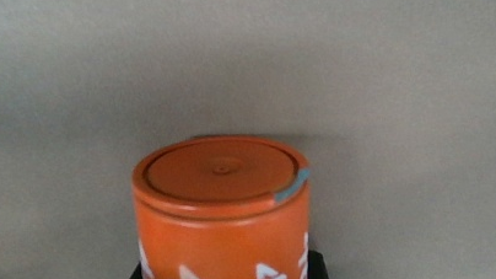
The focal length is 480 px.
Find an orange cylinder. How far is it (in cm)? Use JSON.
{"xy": [219, 199], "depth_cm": 10.8}
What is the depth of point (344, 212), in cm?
15.0
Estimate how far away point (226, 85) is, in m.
0.138
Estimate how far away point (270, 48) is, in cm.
13.6
